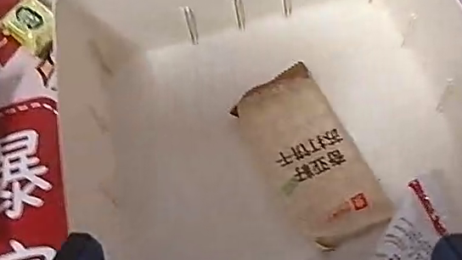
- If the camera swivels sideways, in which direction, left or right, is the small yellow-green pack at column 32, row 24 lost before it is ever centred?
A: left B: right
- B
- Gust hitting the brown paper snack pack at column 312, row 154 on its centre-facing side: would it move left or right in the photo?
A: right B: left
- A
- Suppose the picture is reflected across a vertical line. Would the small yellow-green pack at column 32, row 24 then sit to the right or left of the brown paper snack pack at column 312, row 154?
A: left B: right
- B
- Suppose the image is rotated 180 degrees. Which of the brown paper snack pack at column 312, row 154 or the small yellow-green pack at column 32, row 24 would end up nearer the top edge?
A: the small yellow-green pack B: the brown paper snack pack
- B
